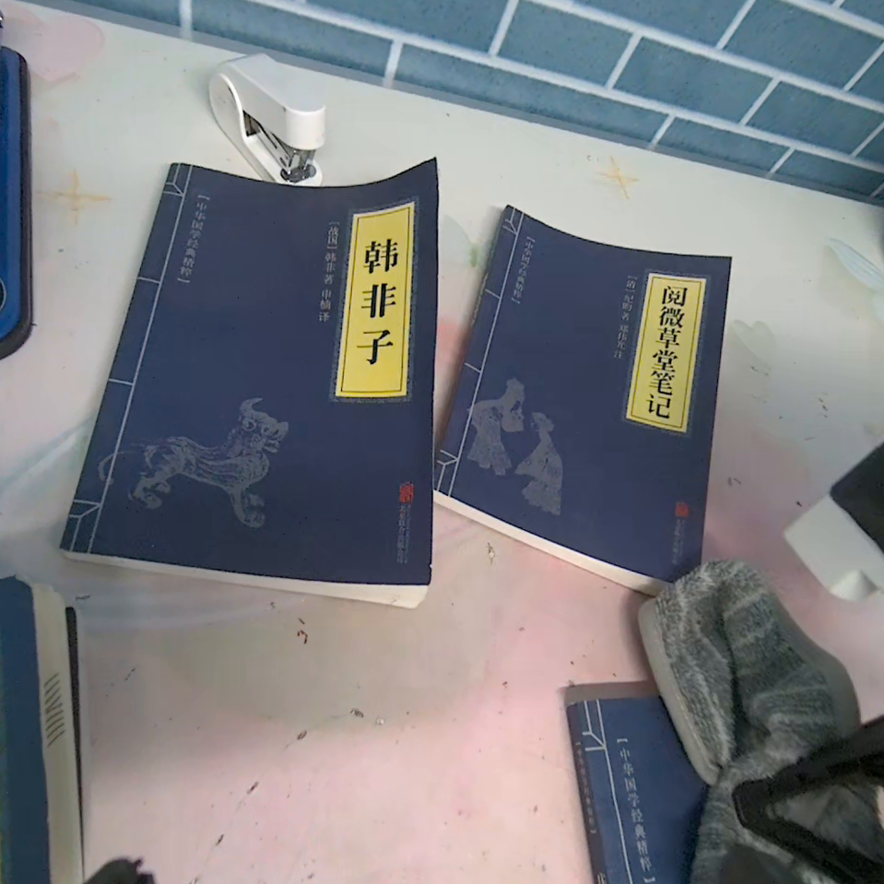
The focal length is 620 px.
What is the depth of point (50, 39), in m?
0.298
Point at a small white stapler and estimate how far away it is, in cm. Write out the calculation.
Position in the image: (267, 111)
Opposite edges: (241, 150), (310, 89)
Size in the image = sqrt((310 - 241)**2 + (150 - 89)**2) = 92 px
Actual size ~ 4.6 cm
Depth = focal length * actual size / size in the image = 620 * 4.6 / 92 = 31.0 cm
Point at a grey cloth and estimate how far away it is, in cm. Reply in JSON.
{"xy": [760, 694], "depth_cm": 25.1}
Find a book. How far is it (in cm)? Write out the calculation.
Position in the image: (255, 476)
Opposite edges: (119, 342), (431, 385)
Size in the image = sqrt((431 - 119)**2 + (385 - 342)**2) = 315 px
Actual size ~ 12.5 cm
Depth = focal length * actual size / size in the image = 620 * 12.5 / 315 = 24.6 cm
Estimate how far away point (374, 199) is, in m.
0.286
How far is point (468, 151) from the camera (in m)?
0.369
